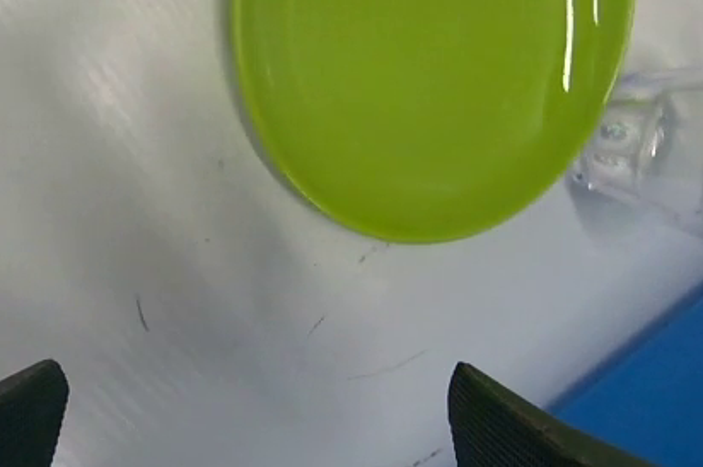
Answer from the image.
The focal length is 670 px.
Question: Is the green plate near x=434, y=29 within a radius of 30 cm around the gripper fingertips?
Answer: Yes.

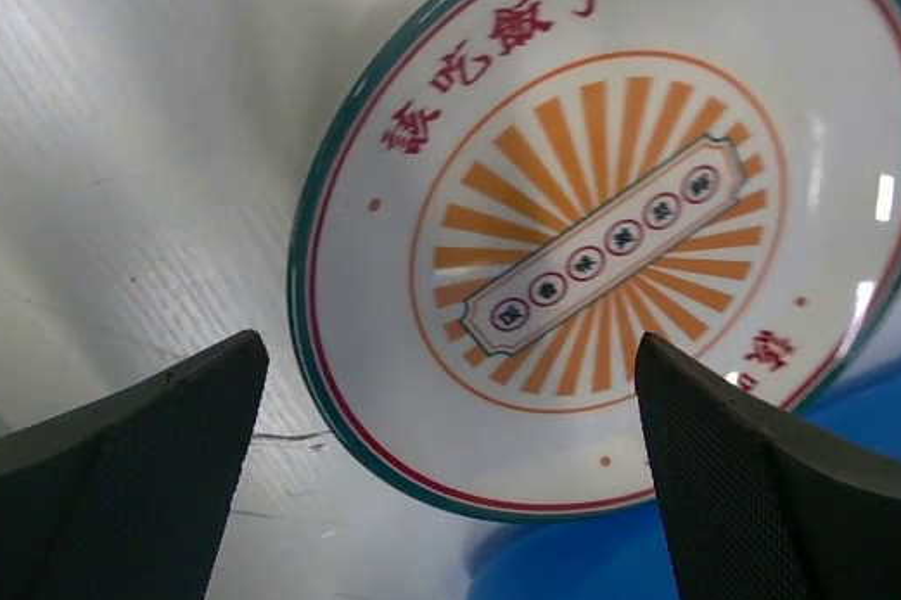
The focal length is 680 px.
Question: Is the orange-patterned plate near x=659, y=121 within a radius of 6 cm around the gripper fingertips?
Answer: No.

